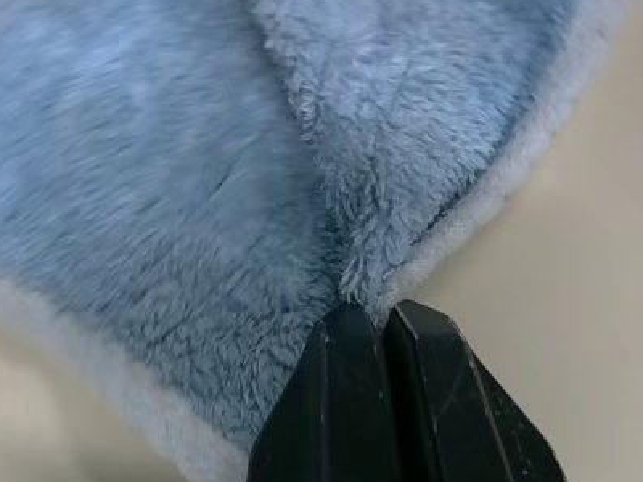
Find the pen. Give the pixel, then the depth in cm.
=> I don't see the pen anywhere in the frame.
